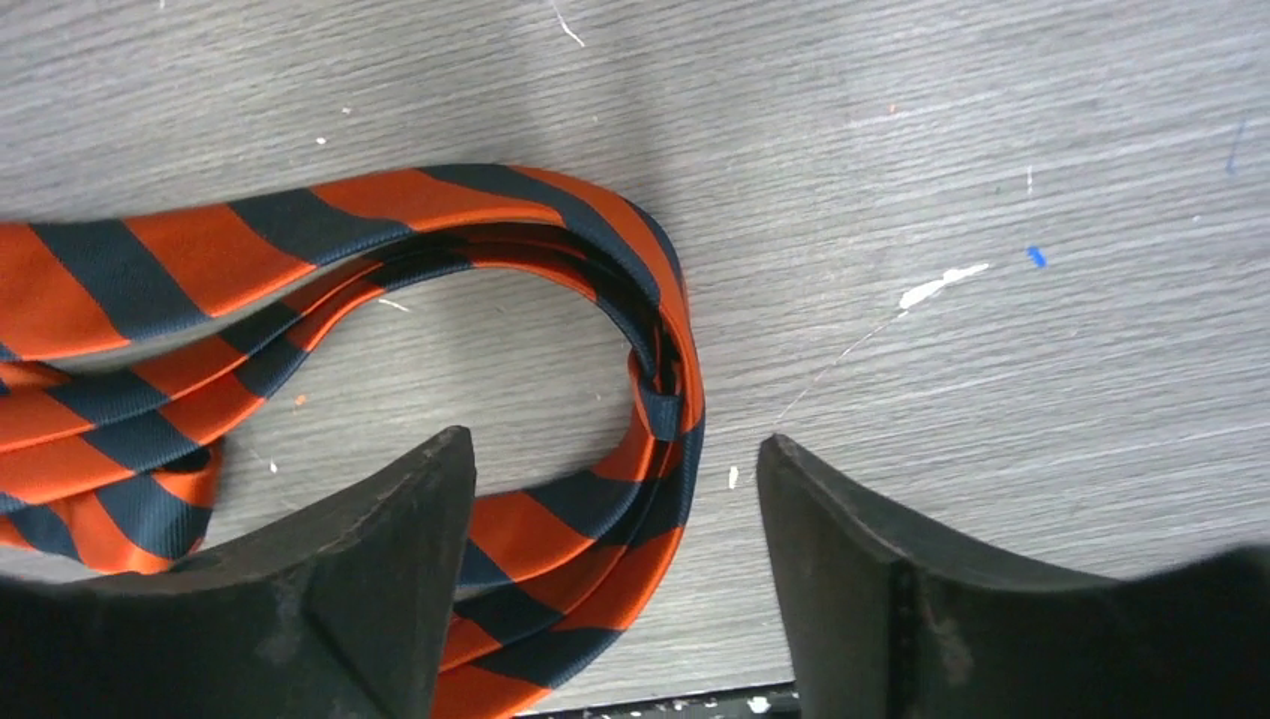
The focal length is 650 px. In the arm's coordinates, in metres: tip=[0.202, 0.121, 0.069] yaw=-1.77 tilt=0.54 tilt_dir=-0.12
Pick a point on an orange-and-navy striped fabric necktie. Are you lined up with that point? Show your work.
Orange-and-navy striped fabric necktie: pixel (113, 283)
Going straight down, the gripper lands at: (626, 362)
Error right in the image ≈ -0.142 m
Error up in the image ≈ 0.030 m
Image right, in the arm's axes = (cos(yaw), sin(yaw)) = (cos(-1.77), sin(-1.77)) = (-0.198, -0.980)
Image up, in the arm's axes = (-sin(yaw), cos(yaw)) = (0.980, -0.198)
Move = error right × image right + error up × image up = -0.142 × (-0.198, -0.980) + 0.030 × (0.980, -0.198) = (0.058, 0.133) m
New position = tip + move = (0.202, 0.121) + (0.058, 0.133) = (0.260, 0.254) m
Distance to move = √(0.058² + 0.133²) = 0.145 m
Lined up (within 0.02 m)? 0.145 ≥ 0.02, so no
